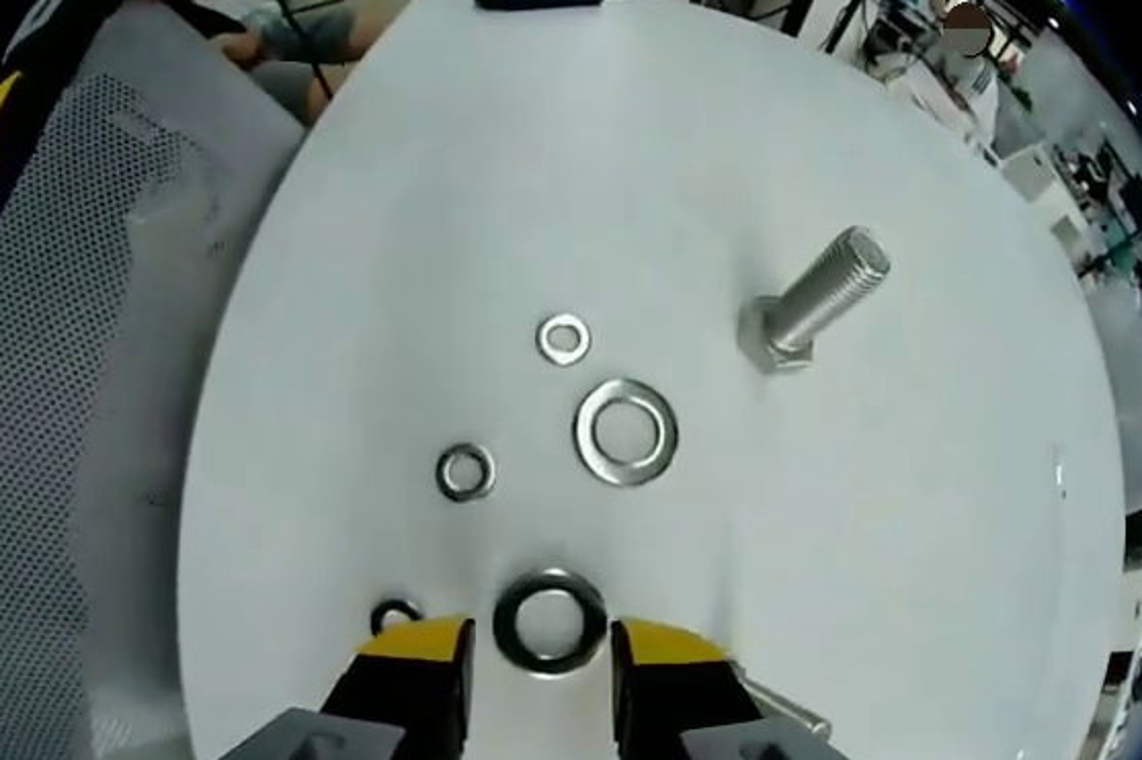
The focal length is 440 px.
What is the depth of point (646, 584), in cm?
12.7
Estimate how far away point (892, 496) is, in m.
0.133
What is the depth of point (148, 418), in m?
0.133
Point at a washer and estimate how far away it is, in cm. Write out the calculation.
Location: (616, 392)
Edge pixels: (626, 380), (626, 484)
Span in pixels = 484 − 380 = 104 px
True span ≈ 3.5 cm
Depth = focal length × true span ÷ span in pixels = 440 × 3.5 ÷ 104 = 14.8 cm
